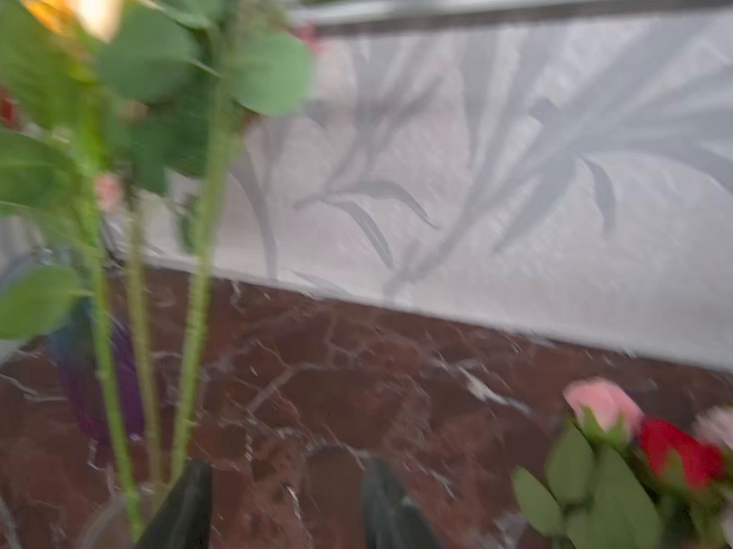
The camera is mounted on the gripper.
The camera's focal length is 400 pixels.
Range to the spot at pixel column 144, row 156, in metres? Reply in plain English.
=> From the lens, the spot at pixel column 144, row 156 is about 0.143 m away.
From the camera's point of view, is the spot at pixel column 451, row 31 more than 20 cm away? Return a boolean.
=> true
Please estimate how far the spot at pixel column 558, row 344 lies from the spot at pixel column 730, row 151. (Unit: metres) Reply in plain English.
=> As the crow flies, the spot at pixel column 558, row 344 to the spot at pixel column 730, row 151 is 0.250 m.
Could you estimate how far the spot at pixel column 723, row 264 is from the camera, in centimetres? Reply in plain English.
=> The spot at pixel column 723, row 264 appears at a camera distance of 51.9 cm.
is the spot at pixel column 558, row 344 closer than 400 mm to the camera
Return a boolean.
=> false
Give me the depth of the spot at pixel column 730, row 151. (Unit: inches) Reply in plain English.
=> The z-distance from the camera to the spot at pixel column 730, row 151 is 17.9 in.
